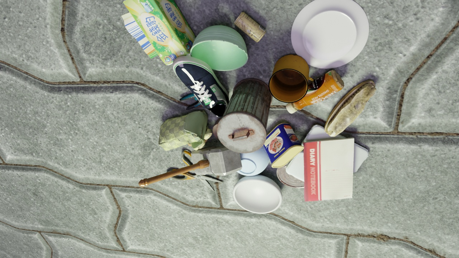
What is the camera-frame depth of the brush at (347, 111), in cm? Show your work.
Edge pixels: (373, 81), (326, 133)
True size across the view ≈ 19.5 cm
Apparent size = √((373 − 326)² + (133 − 81)²) = 70 px
Focal length ≈ 330 px
Distance = focal length × true size ÷ apparent size = 330 × 19.5 ÷ 70 = 91.9 cm
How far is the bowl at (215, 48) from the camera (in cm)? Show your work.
Edge pixels: (190, 50), (247, 50)
True size across the view ≈ 15.0 cm
Apparent size = 247 − 190 = 57 px
Distance = focal length × true size ÷ apparent size = 330 × 15.0 ÷ 57 = 86.8 cm
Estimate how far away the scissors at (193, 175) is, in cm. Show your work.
Edge pixels: (183, 149), (221, 182)
True size across the view ≈ 18.9 cm
Apparent size = √((221 − 183)² + (182 − 149)²) = 50 px
Distance = focal length × true size ÷ apparent size = 330 × 18.9 ÷ 50 = 124.7 cm
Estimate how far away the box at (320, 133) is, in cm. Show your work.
Edge pixels: (303, 140), (359, 168)
True size across the view ≈ 19.4 cm
Apparent size = √((359 − 303)² + (168 − 140)²) = 63 px
Distance = focal length × true size ÷ apparent size = 330 × 19.4 ÷ 63 = 101.6 cm
